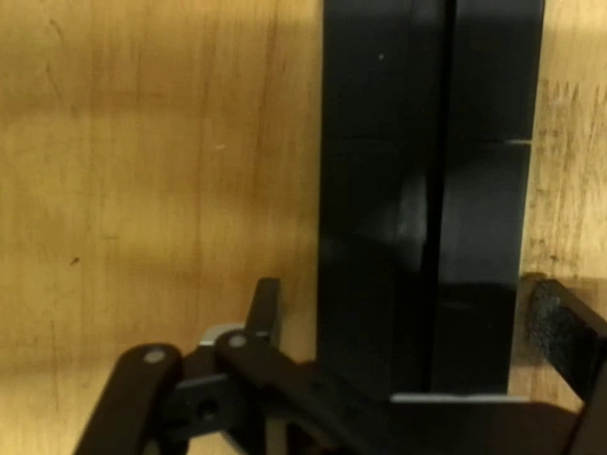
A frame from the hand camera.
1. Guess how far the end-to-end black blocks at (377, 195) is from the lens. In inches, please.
About 5.9 in.
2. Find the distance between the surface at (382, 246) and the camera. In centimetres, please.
About 15.3 cm.
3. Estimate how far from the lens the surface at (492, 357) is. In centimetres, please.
About 15.8 cm.
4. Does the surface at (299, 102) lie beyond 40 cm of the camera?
No.
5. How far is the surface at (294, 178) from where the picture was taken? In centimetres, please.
About 15.8 cm.
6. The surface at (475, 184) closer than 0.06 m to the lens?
No.
